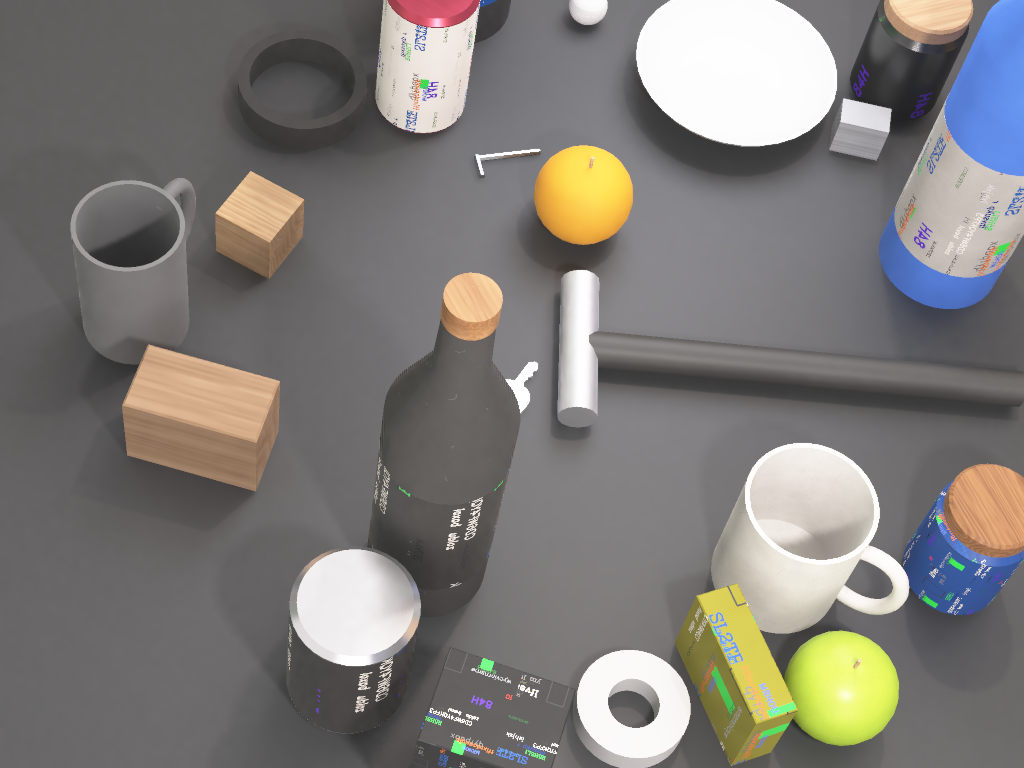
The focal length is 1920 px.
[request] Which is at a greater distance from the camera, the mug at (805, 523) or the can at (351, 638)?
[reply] mug
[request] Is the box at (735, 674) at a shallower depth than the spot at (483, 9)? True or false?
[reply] true
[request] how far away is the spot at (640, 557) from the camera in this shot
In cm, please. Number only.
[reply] 124
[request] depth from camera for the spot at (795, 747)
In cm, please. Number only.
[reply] 118
